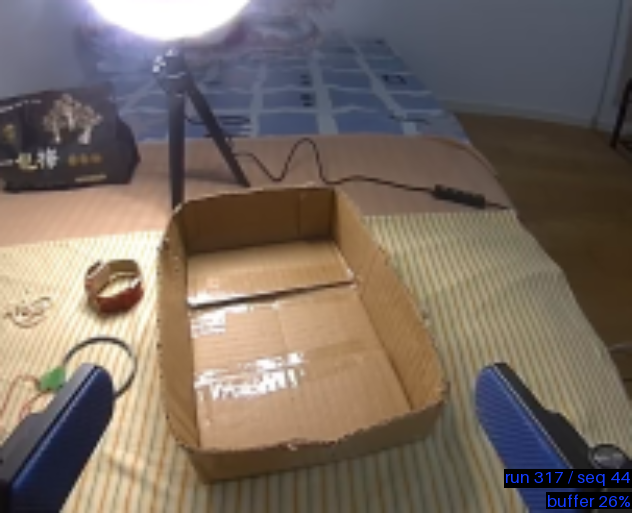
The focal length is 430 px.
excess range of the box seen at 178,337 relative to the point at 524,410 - 21.9 cm.
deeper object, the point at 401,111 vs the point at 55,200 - The point at 401,111.
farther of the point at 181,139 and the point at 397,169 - The point at 397,169.
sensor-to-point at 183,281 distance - 37.1 cm.
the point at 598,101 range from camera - 163.0 cm.
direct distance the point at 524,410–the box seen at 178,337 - 26.5 cm.
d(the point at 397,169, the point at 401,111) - 28.8 cm.
